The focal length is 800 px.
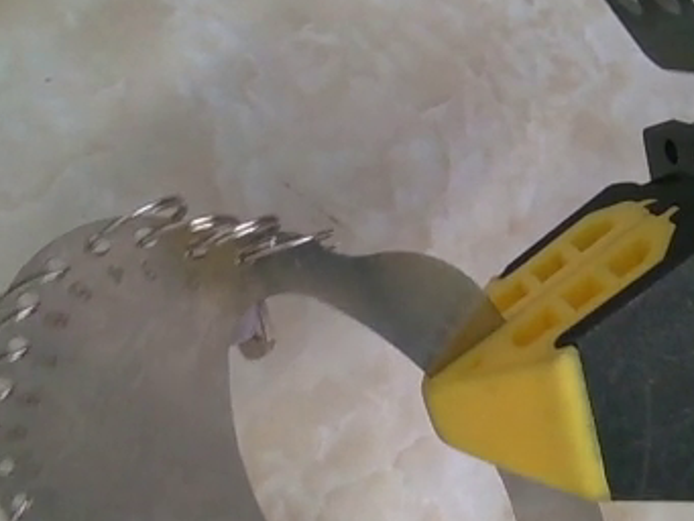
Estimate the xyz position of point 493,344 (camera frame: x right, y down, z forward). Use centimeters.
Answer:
(3.0, 1.7, 16.2)

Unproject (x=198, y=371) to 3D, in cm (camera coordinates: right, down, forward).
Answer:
(-3.0, 2.2, 16.3)

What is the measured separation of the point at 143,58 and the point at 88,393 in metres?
0.209

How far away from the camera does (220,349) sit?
16.2 centimetres

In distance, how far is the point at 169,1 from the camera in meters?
0.351

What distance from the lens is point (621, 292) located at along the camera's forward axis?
0.477ft

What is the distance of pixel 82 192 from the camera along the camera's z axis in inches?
11.87

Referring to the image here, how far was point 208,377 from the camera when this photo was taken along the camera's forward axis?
16.3 cm

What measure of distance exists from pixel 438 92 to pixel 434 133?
25 mm

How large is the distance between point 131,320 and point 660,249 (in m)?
0.103

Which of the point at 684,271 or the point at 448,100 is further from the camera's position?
the point at 448,100

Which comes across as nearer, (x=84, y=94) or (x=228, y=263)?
(x=228, y=263)

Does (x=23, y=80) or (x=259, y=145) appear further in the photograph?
(x=259, y=145)

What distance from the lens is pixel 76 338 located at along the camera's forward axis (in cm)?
15.7

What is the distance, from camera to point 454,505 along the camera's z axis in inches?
11.85

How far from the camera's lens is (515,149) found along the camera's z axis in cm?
38.9

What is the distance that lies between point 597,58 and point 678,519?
0.815ft
